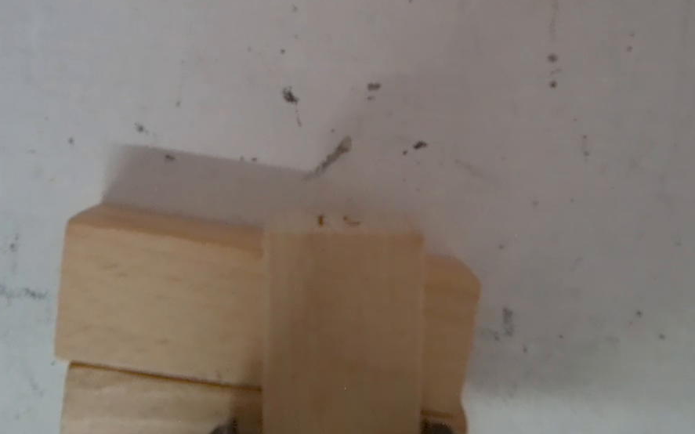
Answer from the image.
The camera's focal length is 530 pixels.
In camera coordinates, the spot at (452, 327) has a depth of 100 mm.
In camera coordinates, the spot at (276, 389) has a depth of 84 mm.
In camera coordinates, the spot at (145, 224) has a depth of 96 mm.
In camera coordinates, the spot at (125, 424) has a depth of 100 mm.
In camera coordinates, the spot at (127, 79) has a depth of 101 mm.
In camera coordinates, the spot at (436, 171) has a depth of 108 mm.
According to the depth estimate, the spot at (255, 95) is 103 mm from the camera.
